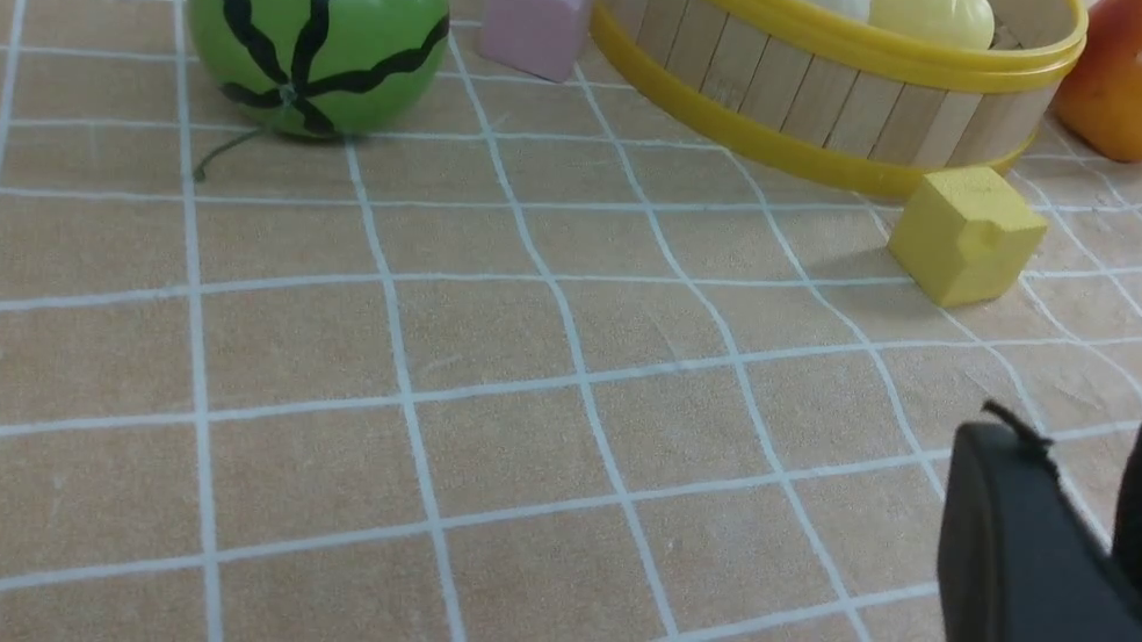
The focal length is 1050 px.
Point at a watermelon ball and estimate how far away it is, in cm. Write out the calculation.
Location: (319, 13)
Opposite edges: (188, 11), (448, 11)
Size in the image = 448 − 188 = 260 px
True size ≈ 7.1 cm
Distance = focal length × true size ÷ size in the image = 1050 × 7.1 ÷ 260 = 28.7 cm
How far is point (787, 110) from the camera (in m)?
0.394
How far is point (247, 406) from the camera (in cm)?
25.0
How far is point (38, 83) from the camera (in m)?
0.313
